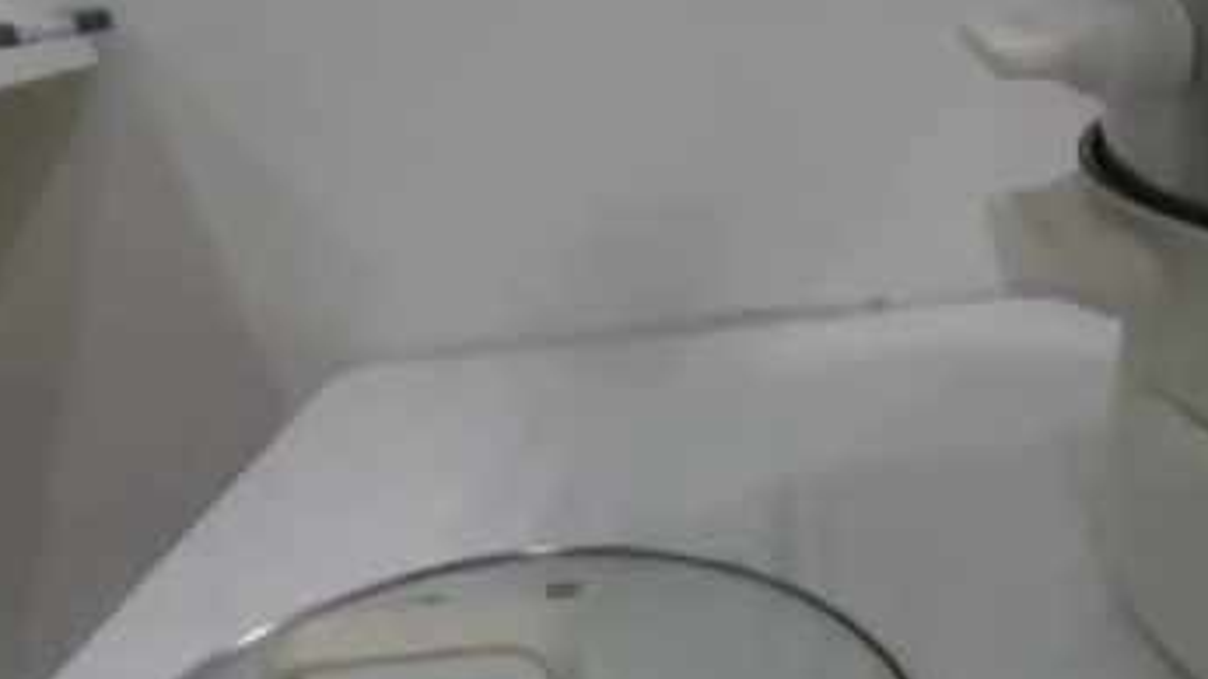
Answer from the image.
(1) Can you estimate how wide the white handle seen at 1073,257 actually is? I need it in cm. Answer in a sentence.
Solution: The breadth of the white handle seen at 1073,257 is about 3.9 cm.
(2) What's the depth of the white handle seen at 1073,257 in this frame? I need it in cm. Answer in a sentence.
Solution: Along the camera's viewing axis, the white handle seen at 1073,257 is 31.7 cm out.
